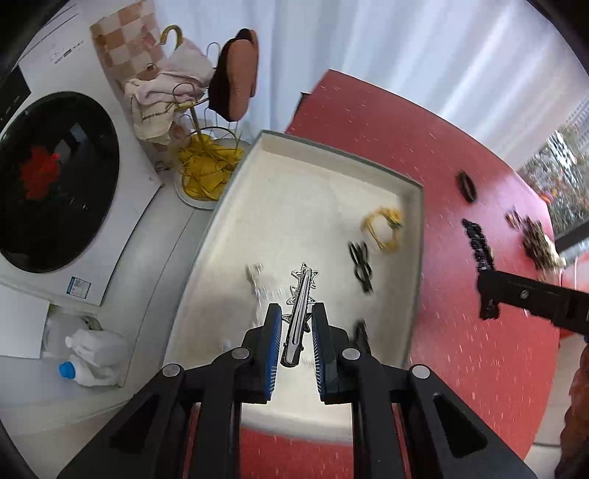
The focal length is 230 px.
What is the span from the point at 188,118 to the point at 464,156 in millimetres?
963

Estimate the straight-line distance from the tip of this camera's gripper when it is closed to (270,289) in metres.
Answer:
0.087

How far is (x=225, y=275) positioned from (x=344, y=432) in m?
0.197

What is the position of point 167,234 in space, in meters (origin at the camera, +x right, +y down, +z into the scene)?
(-0.505, -0.067, 0.787)

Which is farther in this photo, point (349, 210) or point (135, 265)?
point (135, 265)

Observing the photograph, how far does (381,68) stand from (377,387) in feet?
1.994

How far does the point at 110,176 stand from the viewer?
506 millimetres

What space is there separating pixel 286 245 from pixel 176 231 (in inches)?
28.89

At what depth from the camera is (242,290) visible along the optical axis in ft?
0.691

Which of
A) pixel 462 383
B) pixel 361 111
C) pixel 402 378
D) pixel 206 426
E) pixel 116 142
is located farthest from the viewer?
pixel 116 142

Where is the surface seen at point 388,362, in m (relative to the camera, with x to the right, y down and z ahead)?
(0.091, 0.110, 0.196)

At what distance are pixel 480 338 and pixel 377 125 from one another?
0.364 meters

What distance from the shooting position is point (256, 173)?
0.840ft

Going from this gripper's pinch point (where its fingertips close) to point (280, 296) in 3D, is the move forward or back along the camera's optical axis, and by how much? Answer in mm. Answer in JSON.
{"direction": "forward", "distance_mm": 82}

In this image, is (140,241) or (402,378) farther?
(140,241)

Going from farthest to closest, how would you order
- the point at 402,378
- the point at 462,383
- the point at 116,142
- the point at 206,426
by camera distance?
1. the point at 116,142
2. the point at 462,383
3. the point at 402,378
4. the point at 206,426

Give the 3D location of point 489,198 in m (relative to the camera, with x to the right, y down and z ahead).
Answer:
(0.363, -0.100, 0.306)

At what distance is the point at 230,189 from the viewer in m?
0.214

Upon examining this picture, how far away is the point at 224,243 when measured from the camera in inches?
8.83

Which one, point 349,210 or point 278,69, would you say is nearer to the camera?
point 349,210

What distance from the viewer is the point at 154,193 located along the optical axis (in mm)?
799

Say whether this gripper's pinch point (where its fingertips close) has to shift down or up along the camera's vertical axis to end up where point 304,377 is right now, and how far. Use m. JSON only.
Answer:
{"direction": "down", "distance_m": 0.082}

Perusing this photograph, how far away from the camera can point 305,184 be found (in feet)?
0.841

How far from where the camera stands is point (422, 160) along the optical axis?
12.05 inches

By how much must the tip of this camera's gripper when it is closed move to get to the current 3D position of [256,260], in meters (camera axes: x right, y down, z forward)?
(-0.040, -0.026, 0.091)

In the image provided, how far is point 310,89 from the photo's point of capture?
1.783ft

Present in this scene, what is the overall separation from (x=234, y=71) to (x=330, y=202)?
40.6 centimetres
